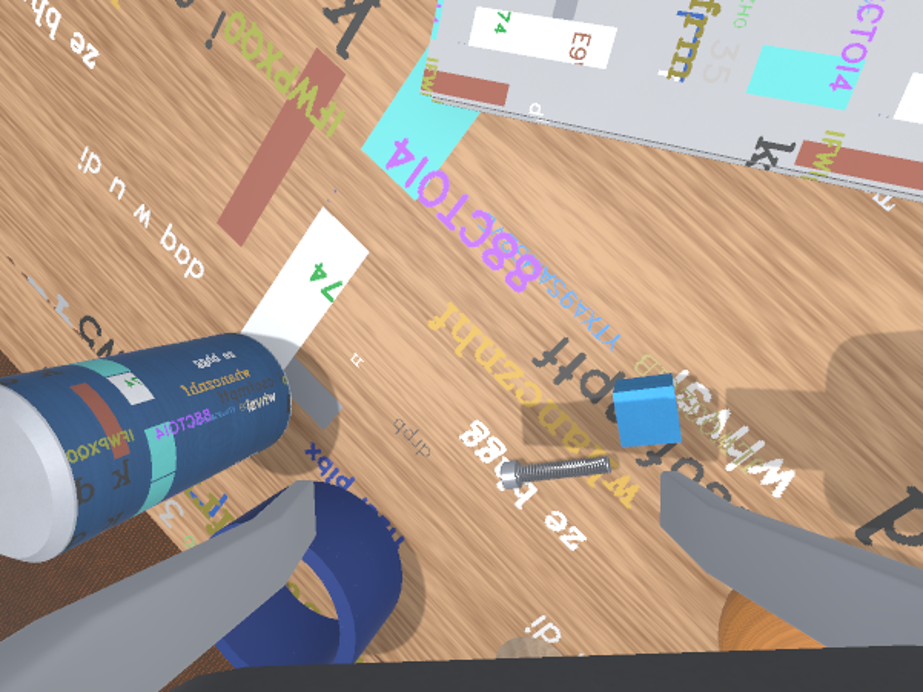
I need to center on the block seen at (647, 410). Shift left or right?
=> I'd say right.
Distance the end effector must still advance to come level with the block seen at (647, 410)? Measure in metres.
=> About 0.051 m.
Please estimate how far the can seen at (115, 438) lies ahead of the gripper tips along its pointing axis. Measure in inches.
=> Around 1.7 in forward.
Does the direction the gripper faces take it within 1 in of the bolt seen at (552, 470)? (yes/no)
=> no
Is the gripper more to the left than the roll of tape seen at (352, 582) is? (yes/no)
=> no
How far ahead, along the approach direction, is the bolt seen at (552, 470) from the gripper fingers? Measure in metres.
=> 0.081 m more.
